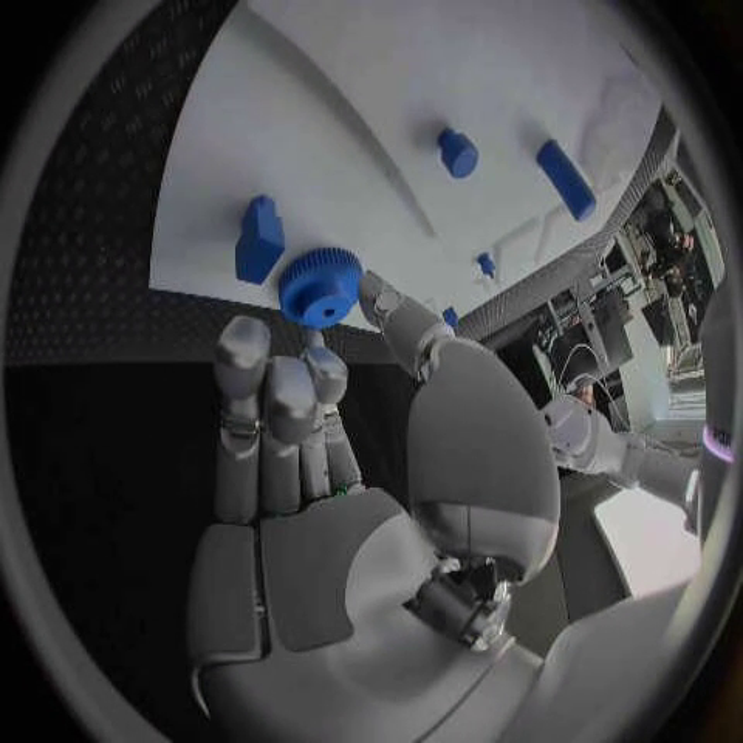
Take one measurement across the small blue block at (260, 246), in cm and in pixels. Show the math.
True span ≈ 3.1 cm
Edge pixels: (260, 195), (260, 284)
Span in pixels = 284 − 195 = 89 px
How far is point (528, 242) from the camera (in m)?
0.16
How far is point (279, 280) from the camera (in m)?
0.12
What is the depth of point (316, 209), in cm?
8.9
